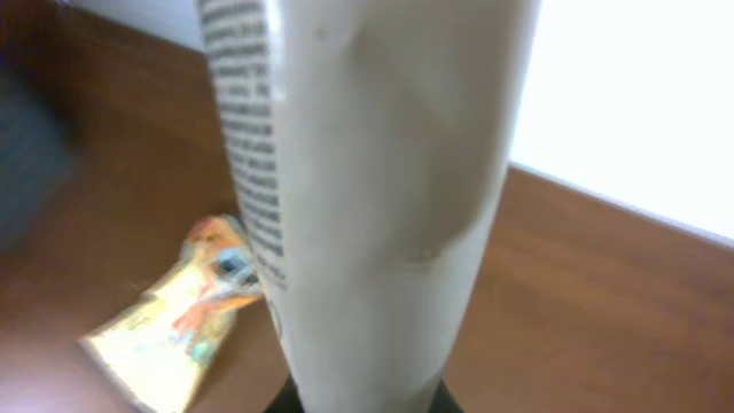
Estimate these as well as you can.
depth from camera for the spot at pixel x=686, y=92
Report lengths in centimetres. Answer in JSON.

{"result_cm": 34.2}

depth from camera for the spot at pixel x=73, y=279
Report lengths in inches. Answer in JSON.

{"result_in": 18.6}

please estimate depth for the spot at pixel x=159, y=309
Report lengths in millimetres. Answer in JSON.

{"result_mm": 431}

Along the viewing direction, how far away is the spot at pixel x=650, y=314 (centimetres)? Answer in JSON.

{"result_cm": 41.4}

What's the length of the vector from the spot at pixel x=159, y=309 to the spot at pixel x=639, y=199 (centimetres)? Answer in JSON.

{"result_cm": 60.2}

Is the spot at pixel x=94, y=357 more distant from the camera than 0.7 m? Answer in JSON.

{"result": false}

